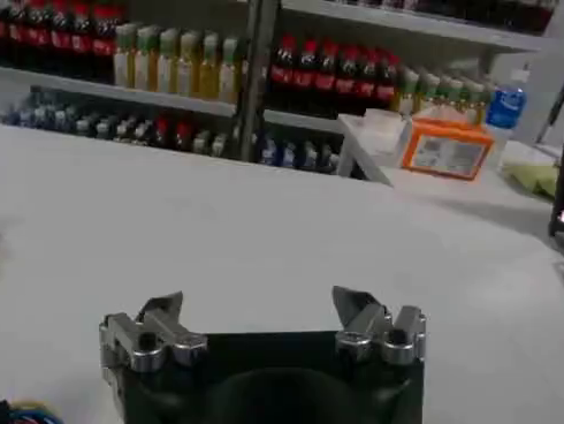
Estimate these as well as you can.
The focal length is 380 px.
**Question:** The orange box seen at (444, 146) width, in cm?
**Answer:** 10.4

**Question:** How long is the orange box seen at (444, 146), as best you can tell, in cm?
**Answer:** 16.0

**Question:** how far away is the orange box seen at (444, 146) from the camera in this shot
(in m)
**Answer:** 0.711

